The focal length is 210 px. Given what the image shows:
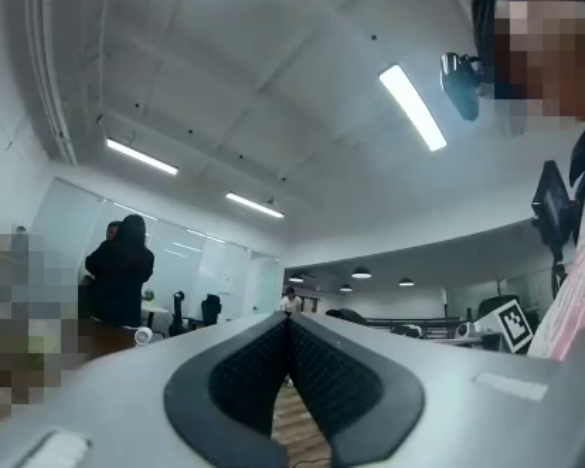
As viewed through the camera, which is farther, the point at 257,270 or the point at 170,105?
the point at 257,270

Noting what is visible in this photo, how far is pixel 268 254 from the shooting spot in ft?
17.809

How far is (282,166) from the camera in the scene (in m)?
4.203

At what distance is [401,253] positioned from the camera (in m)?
3.537

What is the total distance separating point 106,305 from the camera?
123.4 centimetres

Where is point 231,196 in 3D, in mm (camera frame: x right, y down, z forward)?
(-1104, -673, 3721)

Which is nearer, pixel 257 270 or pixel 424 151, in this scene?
pixel 424 151

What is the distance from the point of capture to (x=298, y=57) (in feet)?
6.959

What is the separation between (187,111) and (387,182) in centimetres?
390.8

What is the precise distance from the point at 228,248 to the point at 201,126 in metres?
2.679

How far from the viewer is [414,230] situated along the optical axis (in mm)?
3330

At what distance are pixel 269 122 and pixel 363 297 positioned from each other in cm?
676.3

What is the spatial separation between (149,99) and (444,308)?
403.79 inches

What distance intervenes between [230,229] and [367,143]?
11.397 ft

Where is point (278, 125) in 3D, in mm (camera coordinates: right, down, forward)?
(-228, -1783, 3227)

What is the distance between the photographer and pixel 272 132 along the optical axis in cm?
337.2

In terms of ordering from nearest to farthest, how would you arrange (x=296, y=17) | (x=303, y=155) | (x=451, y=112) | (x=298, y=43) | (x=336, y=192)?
(x=296, y=17) < (x=298, y=43) < (x=451, y=112) < (x=303, y=155) < (x=336, y=192)

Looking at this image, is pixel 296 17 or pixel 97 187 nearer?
pixel 296 17

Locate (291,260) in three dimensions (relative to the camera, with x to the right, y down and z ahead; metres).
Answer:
(-0.035, 0.697, 5.651)

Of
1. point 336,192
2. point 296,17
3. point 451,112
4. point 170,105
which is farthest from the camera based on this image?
point 336,192

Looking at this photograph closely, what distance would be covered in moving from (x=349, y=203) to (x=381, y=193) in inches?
31.64

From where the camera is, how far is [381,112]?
2.746 meters

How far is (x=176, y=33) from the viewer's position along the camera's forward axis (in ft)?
5.784
